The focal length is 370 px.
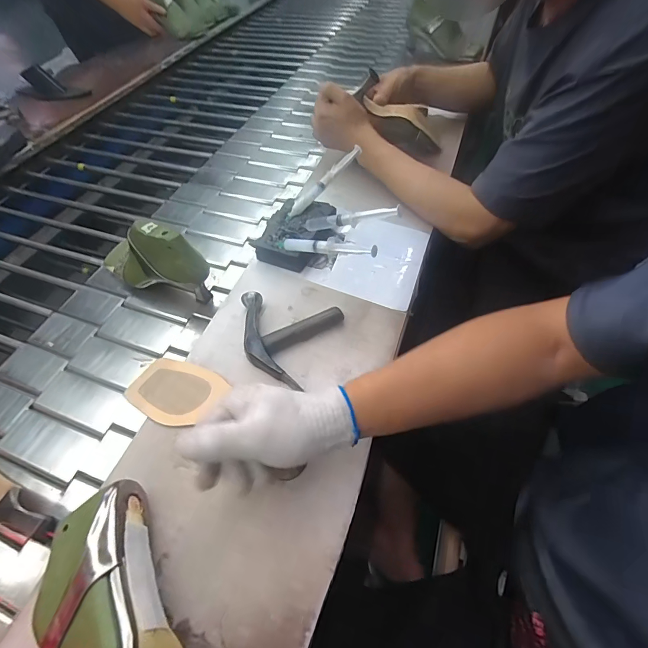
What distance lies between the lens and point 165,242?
20.15 inches

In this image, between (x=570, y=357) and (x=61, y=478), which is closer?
(x=570, y=357)

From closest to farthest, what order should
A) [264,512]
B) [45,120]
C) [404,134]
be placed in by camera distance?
1. [264,512]
2. [404,134]
3. [45,120]

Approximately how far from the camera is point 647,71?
1.304 ft

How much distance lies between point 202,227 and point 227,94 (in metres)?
0.65

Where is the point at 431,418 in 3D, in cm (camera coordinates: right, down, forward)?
(10.4, 9.1, 35.8)

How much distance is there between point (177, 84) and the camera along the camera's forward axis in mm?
1205

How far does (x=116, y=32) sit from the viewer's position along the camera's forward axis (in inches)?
54.54

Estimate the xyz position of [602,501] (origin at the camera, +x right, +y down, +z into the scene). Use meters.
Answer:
(0.225, 0.143, 0.301)

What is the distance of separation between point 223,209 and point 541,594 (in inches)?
29.80

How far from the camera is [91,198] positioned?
823 mm

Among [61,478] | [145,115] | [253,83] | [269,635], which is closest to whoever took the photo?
[269,635]

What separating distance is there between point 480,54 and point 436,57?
0.431 feet

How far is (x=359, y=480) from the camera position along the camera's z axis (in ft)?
1.26

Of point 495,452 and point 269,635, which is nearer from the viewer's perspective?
point 269,635

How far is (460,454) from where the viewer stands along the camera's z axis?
1.670 ft

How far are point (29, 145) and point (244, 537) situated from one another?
3.414ft

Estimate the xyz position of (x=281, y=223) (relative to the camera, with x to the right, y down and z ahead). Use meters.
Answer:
(-0.066, -0.158, 0.582)

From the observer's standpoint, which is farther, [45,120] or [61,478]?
[45,120]

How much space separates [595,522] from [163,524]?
0.38 m

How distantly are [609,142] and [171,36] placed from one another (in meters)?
1.54

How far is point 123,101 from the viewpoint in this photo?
111.4cm

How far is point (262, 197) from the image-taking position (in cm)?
78.1
